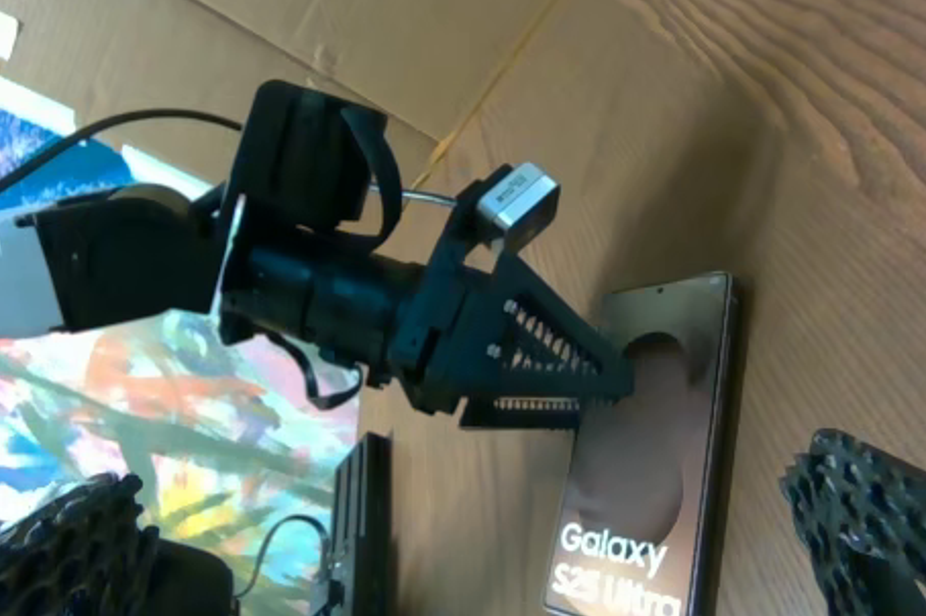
how far the phone at pixel x=637, y=555 from gripper fingers
Answer in cm.
22.1 centimeters
